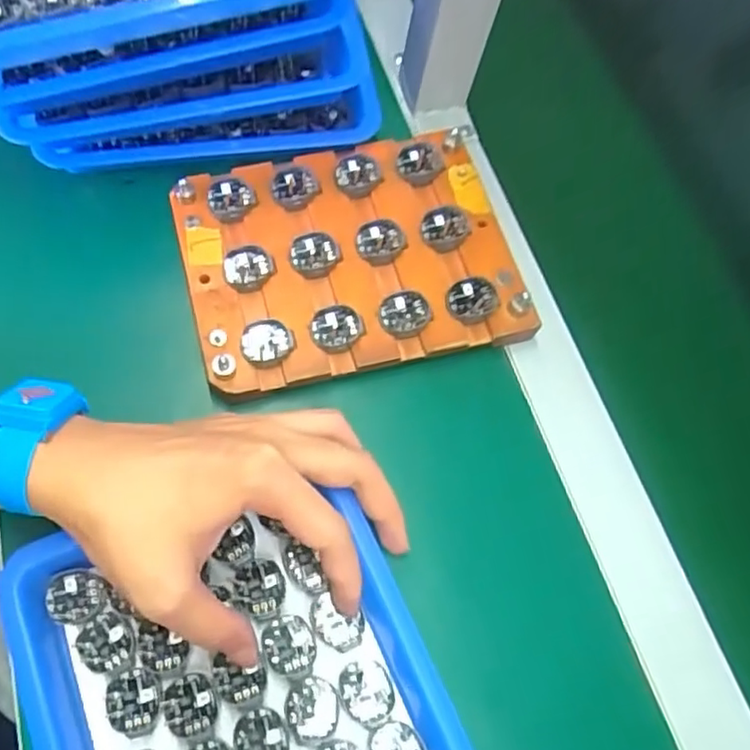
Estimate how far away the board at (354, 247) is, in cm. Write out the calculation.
Endpoints: (187, 291), (501, 228)
Physical size ≈ 18.8 cm
Size in pixels = √((501 - 187)² + (291 - 228)²) = 320 px
Focal length ≈ 630 px
Distance = focal length · physical size / size in pixels = 630 · 18.8 / 320 = 37.0 cm
